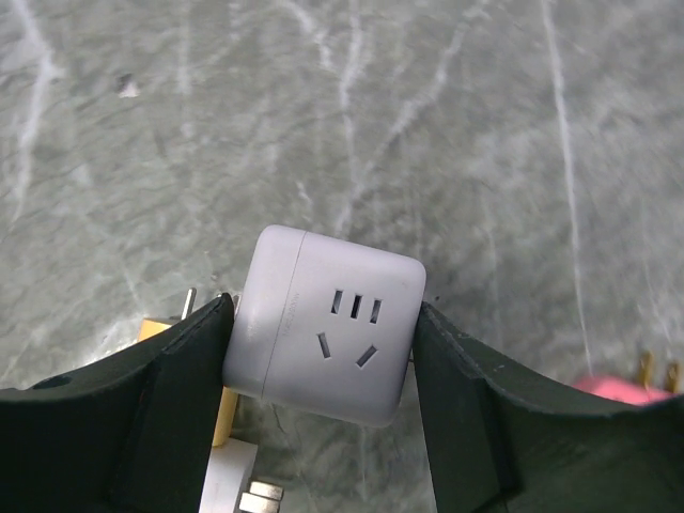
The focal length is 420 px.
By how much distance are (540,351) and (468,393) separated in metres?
0.126

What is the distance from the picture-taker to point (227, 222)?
0.194m

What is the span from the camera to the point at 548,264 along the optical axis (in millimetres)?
195

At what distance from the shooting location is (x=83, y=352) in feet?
0.609

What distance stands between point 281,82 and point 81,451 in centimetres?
18.2

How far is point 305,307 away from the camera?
13.0 cm

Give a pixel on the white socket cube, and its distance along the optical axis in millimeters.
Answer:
(326,325), 130 millimeters

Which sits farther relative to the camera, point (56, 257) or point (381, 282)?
point (56, 257)

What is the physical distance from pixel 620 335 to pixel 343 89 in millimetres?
174

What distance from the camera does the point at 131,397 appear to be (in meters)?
0.076

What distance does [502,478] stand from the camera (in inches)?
2.60

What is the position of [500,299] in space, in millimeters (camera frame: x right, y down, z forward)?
(74, 19, 192)

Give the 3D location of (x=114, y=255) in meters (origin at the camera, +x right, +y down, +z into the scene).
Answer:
(-0.104, -0.001, 0.191)

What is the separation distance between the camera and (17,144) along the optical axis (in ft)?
0.645

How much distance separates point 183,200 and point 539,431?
7.07 inches

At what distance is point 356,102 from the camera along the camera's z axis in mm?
203

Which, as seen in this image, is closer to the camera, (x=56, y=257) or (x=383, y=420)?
(x=383, y=420)

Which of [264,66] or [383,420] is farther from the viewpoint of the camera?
[264,66]
